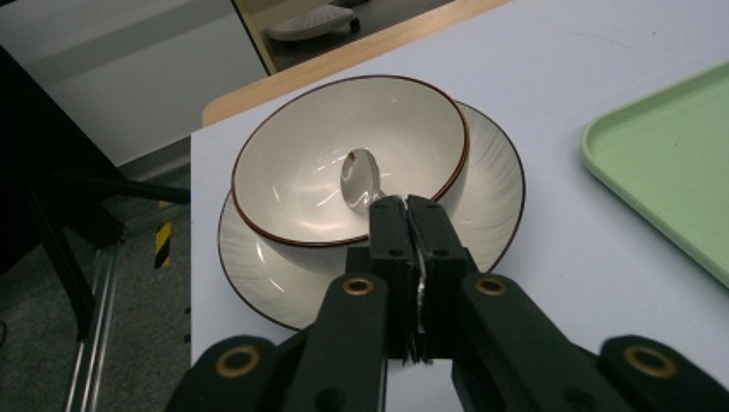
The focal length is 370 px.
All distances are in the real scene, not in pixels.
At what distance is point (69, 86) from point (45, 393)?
87.0 centimetres

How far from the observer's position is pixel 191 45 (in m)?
1.168

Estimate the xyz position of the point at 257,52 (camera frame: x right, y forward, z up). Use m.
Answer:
(-0.364, 1.254, 0.520)

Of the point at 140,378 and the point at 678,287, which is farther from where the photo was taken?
the point at 140,378

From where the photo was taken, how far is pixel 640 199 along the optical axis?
0.189 metres

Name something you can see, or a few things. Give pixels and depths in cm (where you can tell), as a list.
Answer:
- white bowl (341, 151): 22.4 cm
- metal spoon (360, 175)
- white plate (494, 194): 20.7 cm

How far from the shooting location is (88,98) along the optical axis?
117.0 cm

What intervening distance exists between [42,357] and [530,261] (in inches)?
51.50

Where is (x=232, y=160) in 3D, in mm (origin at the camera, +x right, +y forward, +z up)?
(-112, 316, 39)

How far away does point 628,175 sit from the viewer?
0.693 ft

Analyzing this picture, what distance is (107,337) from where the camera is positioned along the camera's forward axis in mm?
991

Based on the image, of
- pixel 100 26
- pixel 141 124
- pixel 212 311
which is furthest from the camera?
pixel 141 124

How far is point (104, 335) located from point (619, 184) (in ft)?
3.992

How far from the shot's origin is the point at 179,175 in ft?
4.428

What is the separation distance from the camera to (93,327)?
1023 mm

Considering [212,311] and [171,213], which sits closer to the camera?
[212,311]

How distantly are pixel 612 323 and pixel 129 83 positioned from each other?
1.403 m

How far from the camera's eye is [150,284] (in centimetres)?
107.2
